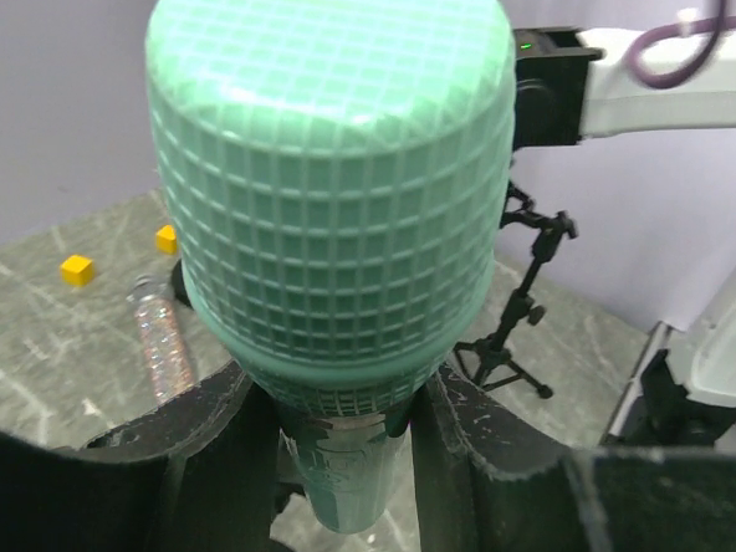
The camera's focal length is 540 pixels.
1. By how much does the camera's distance to point (24, 59) exceed its distance to point (200, 501) in m? Roughly is fine.
Approximately 0.53 m
2. From where the camera sits, does point (483, 45) lie nearer than point (111, 55)? (Y/N)
Y
3. Which of these two is further from the camera: point (330, 378), point (62, 414)?
Point (62, 414)
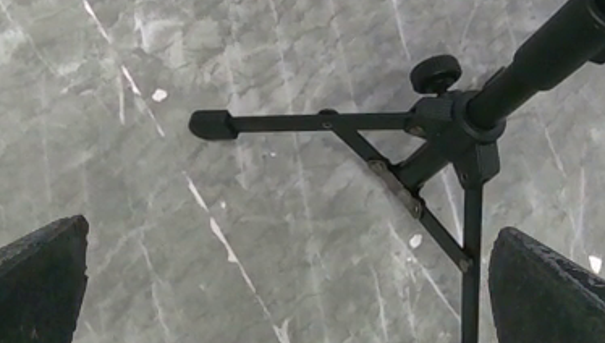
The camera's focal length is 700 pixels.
4. From where the camera sits, does point (275, 67) lie nearer than point (594, 118)? (Y/N)
Y
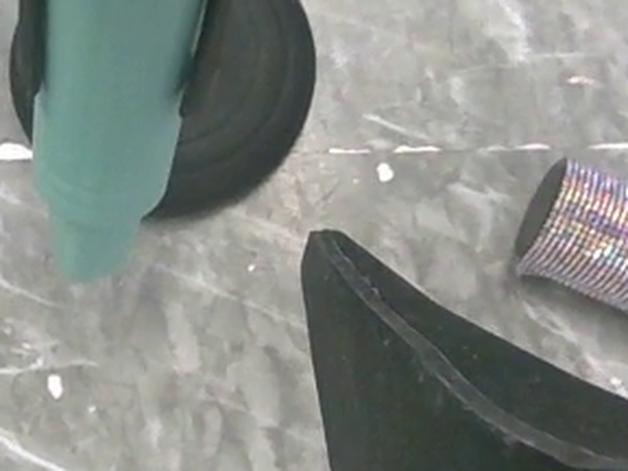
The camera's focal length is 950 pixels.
5. From where the camera sits, does point (544, 147) lie nearer than point (517, 445)? (Y/N)
N
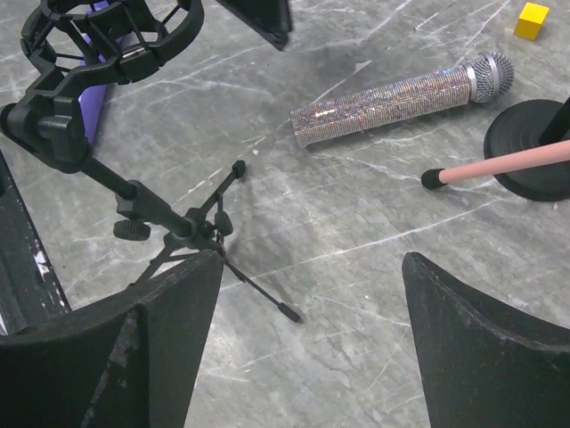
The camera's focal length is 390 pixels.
6. From where the camera sits, does point (354, 380) lie nearer than point (554, 21)? (Y/N)
Y
